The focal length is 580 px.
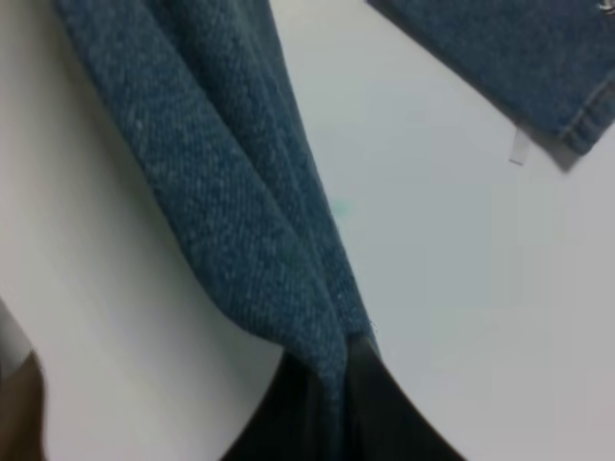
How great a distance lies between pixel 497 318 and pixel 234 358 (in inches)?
5.74

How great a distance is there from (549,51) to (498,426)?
20.6 centimetres

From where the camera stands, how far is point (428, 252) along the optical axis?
0.305 meters

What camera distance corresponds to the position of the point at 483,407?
32.9 centimetres

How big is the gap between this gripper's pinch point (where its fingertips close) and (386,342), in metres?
0.194

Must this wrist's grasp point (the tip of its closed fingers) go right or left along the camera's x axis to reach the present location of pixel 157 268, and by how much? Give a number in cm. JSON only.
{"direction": "left", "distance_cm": 7.5}

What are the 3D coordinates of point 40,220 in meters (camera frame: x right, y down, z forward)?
(-0.117, -0.006, 0.258)

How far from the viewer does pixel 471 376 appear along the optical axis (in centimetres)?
32.4

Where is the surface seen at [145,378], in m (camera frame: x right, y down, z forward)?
(-0.077, 0.069, 0.280)

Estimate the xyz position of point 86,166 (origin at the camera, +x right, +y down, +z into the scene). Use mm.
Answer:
(-97, -30, 259)

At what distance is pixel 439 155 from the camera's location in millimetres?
299

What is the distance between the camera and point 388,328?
0.307m

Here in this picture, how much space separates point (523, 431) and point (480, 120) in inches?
7.08

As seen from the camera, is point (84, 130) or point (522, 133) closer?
point (84, 130)

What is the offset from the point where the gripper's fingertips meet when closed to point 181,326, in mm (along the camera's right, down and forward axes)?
(-65, 13, 160)

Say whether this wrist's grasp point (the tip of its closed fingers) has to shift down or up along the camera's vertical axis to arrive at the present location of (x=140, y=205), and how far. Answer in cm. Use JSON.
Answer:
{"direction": "up", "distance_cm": 4.4}

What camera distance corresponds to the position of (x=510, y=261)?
31.8cm

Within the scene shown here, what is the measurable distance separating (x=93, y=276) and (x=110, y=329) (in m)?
0.027

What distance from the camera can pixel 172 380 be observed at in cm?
28.3

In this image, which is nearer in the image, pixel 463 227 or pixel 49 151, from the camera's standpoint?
pixel 49 151

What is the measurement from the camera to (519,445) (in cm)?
33.9

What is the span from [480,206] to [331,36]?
0.387 feet

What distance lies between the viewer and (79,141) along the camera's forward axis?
0.256 meters

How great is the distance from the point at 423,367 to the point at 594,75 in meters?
0.174
